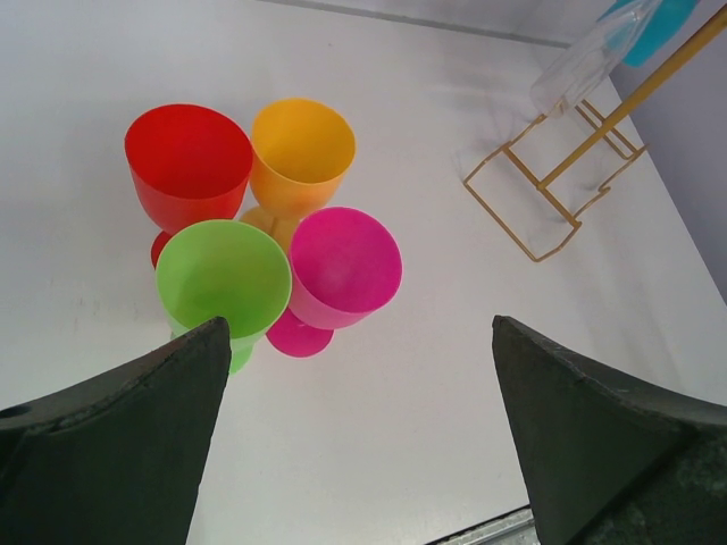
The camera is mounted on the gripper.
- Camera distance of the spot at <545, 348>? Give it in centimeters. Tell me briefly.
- From the viewpoint of this photo, the spot at <545, 348> is 11.0 centimeters away.
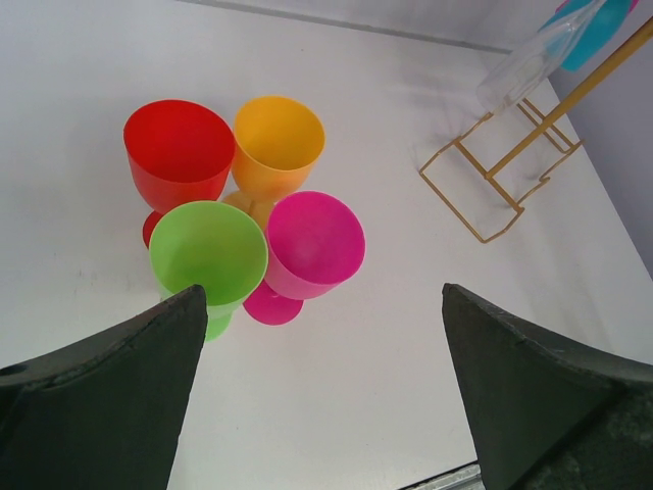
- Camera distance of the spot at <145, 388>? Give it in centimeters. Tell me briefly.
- From the viewpoint of this photo, the spot at <145, 388> is 9.9 centimeters away.
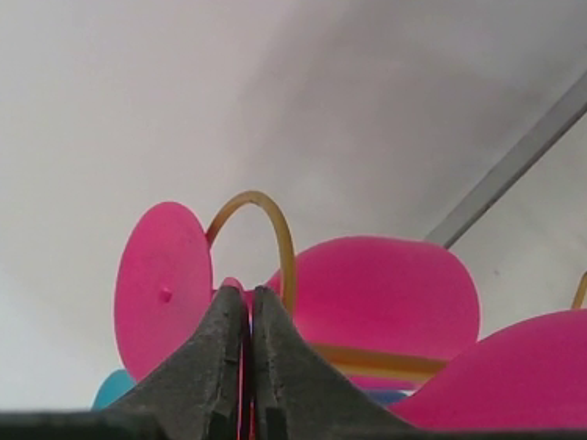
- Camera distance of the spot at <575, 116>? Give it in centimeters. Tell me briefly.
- From the viewpoint of this photo, the spot at <575, 116> is 49.7 centimeters away.
